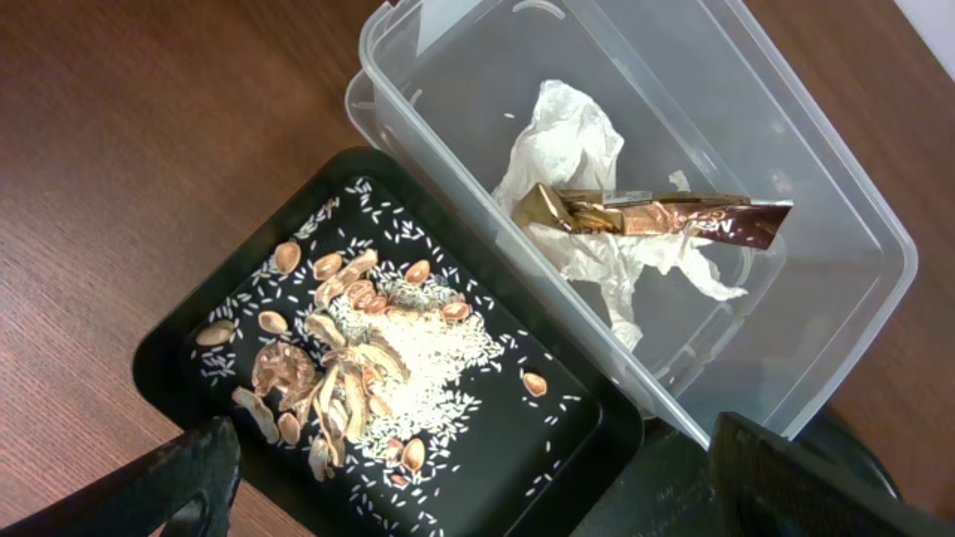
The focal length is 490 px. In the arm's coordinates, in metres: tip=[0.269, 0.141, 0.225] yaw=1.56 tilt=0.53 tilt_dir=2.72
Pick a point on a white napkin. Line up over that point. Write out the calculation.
White napkin: at (569, 146)
Spot straight below the gripper: (396, 328)
Error right in the image ≈ 0.114 m
Error up in the image ≈ 0.124 m
Image right, in the arm's axes = (cos(yaw), sin(yaw)) = (cos(1.56), sin(1.56)) = (0.011, 1.000)
Image up, in the arm's axes = (-sin(yaw), cos(yaw)) = (-1.000, 0.011)
Move = error right * image right + error up * image up = 0.114 * (0.011, 1.000) + 0.124 * (-1.000, 0.011) = (-0.123, 0.115) m
New position = tip + move = (0.269, 0.141) + (-0.123, 0.115) = (0.146, 0.256) m
Length of the move = sqrt((-0.123)^2 + 0.115^2) = 0.168 m
Lined up before moving (within 0.02 m)? 0.168 >= 0.02, so no
